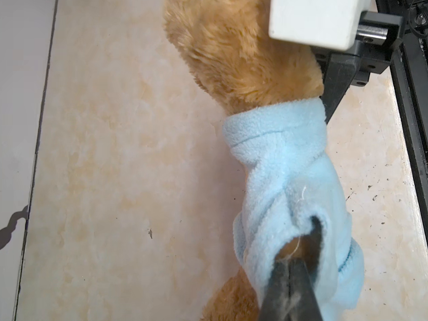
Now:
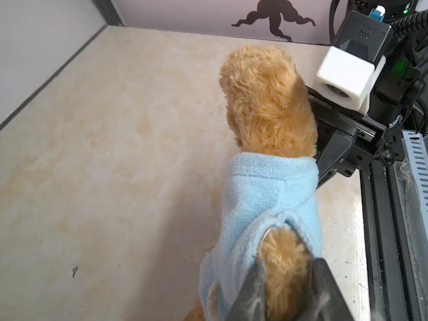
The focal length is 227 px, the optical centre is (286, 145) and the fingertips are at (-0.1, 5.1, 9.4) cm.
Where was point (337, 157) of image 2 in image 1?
[343, 84]
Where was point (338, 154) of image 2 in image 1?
[344, 81]
